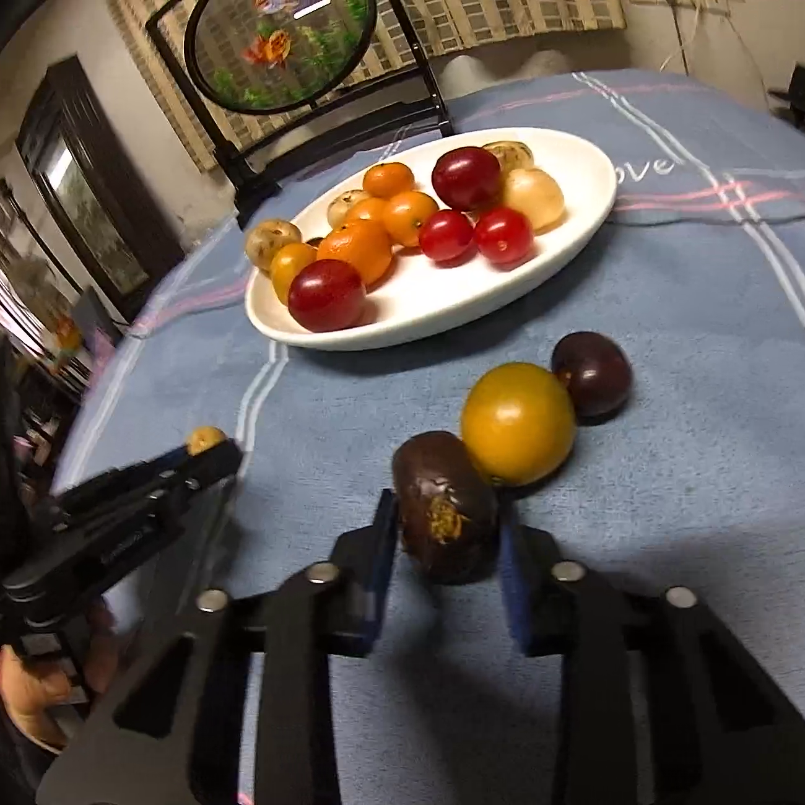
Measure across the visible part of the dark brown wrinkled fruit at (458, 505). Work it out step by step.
Physical size ~ 2.7 cm
Opposite edges: (400, 514), (495, 500)
Apparent size = sqrt((495 - 400)**2 + (514 - 500)**2) = 96 px
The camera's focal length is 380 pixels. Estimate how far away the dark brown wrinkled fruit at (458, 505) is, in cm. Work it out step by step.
Depth = focal length * physical size / apparent size = 380 * 2.7 / 96 = 10.7 cm
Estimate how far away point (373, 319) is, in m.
0.204
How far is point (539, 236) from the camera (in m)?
0.197
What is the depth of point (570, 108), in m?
0.327
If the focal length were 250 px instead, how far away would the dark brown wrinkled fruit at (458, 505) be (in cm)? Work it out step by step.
Depth = focal length * physical size / apparent size = 250 * 2.7 / 96 = 7.0 cm
